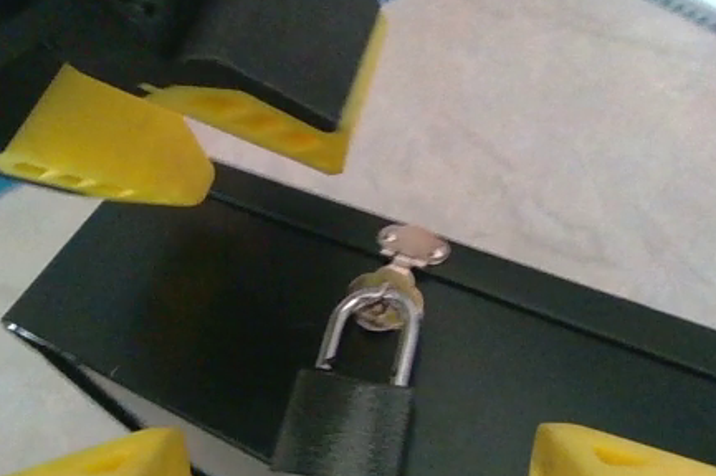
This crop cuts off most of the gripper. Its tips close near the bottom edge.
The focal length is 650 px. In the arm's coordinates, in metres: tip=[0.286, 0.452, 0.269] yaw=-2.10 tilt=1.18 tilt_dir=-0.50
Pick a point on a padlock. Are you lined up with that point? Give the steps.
Padlock: pixel (343, 435)
Spot straight below the gripper: below the picture
Error right in the picture ~ -0.009 m
Error up in the picture ~ 0.031 m
Picture right, in the arm's axes = (cos(yaw), sin(yaw)) = (cos(-2.10), sin(-2.10)) = (-0.505, -0.863)
Picture up, in the arm's axes = (-sin(yaw), cos(yaw)) = (0.863, -0.505)
Move = error right * picture right + error up * picture up = -0.009 * (-0.505, -0.863) + 0.031 * (0.863, -0.505) = (0.031, -0.008) m
New position = tip + move = (0.286, 0.452) + (0.031, -0.008) = (0.317, 0.444) m
Distance to move = sqrt(0.031**2 + (-0.008)**2) = 0.032 m
Lined up (within 0.02 m)? 0.032 >= 0.02, so no
